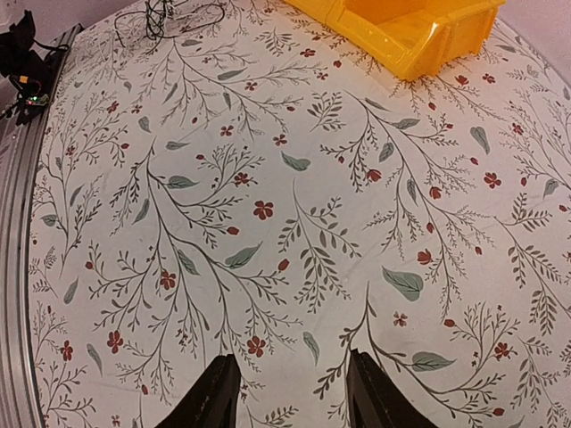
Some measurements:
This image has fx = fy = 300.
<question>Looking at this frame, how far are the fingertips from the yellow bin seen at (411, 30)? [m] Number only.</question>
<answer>0.386</answer>
